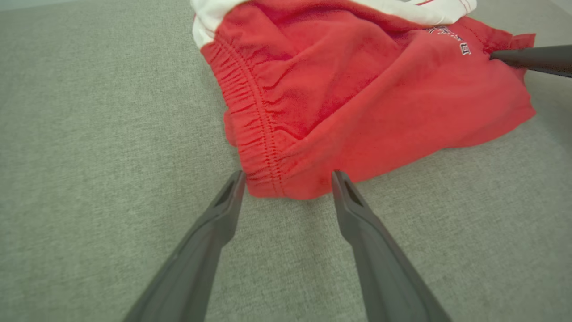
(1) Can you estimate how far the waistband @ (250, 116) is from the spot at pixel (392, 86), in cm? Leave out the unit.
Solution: 8.8
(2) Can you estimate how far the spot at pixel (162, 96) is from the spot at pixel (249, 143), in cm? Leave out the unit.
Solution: 7.9
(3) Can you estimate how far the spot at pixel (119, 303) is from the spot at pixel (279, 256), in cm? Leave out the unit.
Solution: 7.5
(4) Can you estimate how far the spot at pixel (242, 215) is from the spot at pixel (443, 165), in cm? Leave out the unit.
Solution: 13.2
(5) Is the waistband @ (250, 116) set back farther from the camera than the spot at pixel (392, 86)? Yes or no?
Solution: no
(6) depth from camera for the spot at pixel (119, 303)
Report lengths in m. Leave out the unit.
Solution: 0.093
